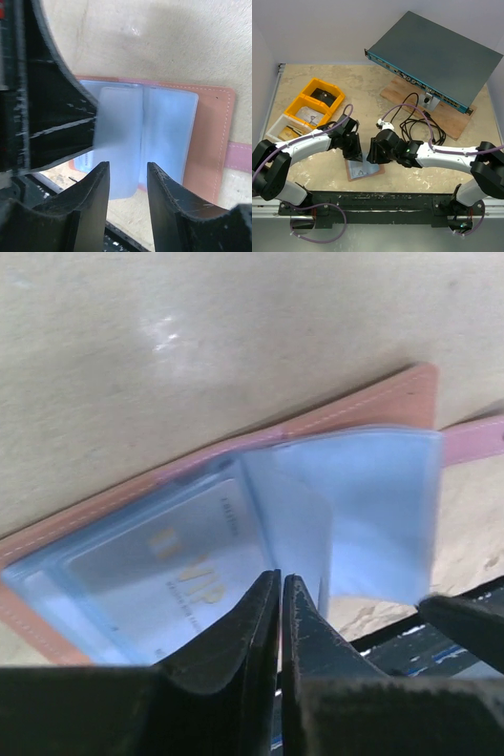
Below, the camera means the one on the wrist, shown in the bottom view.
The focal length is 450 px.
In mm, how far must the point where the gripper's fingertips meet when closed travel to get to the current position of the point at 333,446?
48

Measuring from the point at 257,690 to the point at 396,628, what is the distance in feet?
0.75

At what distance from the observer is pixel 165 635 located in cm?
17.0

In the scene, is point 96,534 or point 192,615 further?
point 192,615

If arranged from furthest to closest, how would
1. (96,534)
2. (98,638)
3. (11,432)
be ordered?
1. (98,638)
2. (96,534)
3. (11,432)

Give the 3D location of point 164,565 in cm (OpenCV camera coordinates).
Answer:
(-2.8, 2.0, 15.1)

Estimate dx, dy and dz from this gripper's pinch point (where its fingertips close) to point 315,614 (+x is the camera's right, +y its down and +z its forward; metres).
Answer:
(0.005, 0.000, -0.044)

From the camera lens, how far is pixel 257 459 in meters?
0.14

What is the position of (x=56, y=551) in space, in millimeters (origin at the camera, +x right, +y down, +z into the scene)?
(-55, 14, 136)

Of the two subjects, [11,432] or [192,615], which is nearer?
[11,432]

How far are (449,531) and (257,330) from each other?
16.8 cm

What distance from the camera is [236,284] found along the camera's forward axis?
11.4 centimetres

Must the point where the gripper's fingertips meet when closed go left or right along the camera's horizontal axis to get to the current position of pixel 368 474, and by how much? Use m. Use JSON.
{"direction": "right", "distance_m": 0.031}

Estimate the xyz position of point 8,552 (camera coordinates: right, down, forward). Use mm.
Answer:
(-67, 14, 134)

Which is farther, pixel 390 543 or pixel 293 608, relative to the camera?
pixel 390 543

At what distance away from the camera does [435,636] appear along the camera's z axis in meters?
0.32

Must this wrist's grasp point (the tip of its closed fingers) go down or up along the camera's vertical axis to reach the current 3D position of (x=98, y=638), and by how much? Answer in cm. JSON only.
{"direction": "down", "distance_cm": 2.1}

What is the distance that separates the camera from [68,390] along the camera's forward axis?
115 mm

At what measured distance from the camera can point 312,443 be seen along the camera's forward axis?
0.15 m

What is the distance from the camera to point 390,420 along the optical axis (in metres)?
0.16

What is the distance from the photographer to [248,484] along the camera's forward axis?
0.484 feet

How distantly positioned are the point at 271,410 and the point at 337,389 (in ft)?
0.08

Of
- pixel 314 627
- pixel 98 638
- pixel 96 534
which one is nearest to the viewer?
pixel 314 627

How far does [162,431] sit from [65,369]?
0.096 ft

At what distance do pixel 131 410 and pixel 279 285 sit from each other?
5.1 cm

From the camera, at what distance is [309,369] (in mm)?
138
